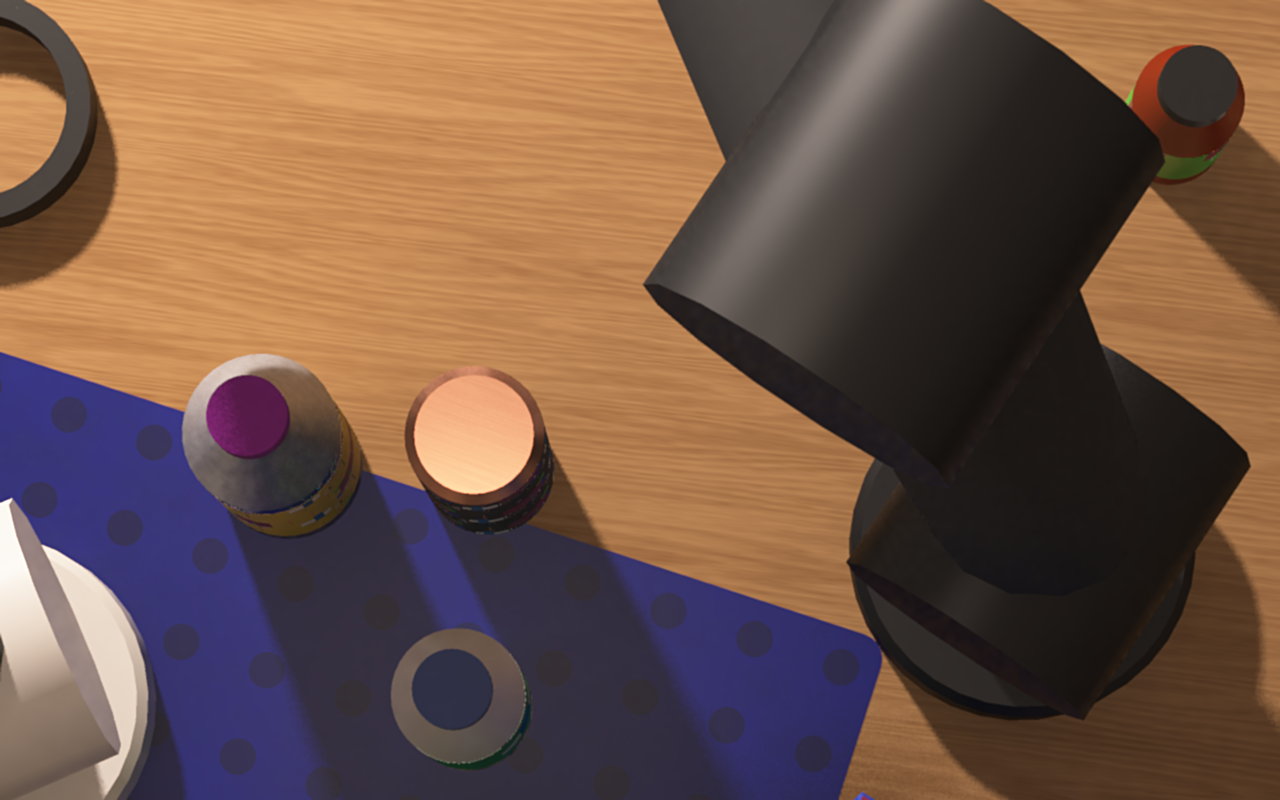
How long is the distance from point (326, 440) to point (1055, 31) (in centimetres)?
36.6

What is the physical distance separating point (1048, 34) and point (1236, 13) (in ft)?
0.26

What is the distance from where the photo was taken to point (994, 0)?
74.41 inches

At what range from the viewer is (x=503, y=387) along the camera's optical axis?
1.74 metres

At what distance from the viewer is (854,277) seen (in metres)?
1.27

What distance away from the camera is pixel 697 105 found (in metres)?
1.89

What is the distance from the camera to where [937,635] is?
1741mm

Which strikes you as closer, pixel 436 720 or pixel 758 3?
pixel 758 3

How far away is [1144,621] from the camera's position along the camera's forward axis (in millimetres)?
1689

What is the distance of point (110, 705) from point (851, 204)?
0.64m

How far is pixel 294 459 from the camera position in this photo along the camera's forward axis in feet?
5.65

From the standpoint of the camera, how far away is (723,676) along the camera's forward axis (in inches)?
73.17

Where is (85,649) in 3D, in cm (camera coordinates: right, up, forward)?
(-21.0, -9.5, 174.5)

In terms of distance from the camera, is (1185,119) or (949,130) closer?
(949,130)

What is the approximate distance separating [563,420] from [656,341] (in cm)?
5.0

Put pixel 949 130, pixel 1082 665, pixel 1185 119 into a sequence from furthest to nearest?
pixel 1185 119 → pixel 1082 665 → pixel 949 130

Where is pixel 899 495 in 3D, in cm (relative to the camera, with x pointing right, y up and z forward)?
(9.5, -3.5, 169.0)
